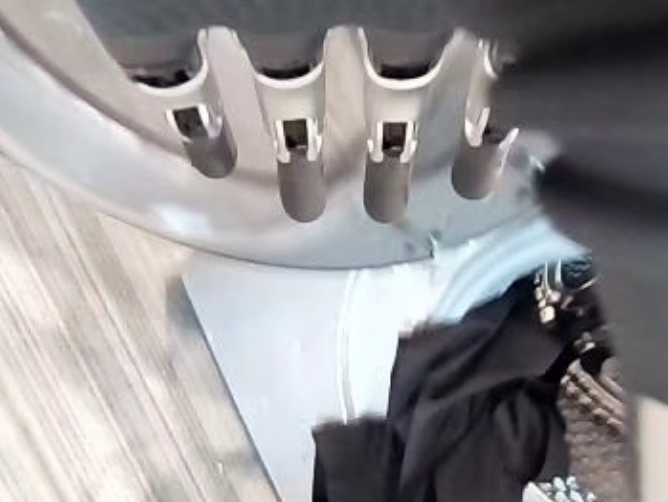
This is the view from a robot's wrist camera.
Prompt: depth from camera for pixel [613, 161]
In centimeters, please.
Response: 6.5

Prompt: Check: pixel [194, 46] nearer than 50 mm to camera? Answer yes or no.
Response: no

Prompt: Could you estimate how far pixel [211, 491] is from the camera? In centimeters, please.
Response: 59.6

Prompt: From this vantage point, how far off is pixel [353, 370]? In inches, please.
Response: 19.7

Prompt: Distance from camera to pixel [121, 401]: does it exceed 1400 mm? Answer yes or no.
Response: no

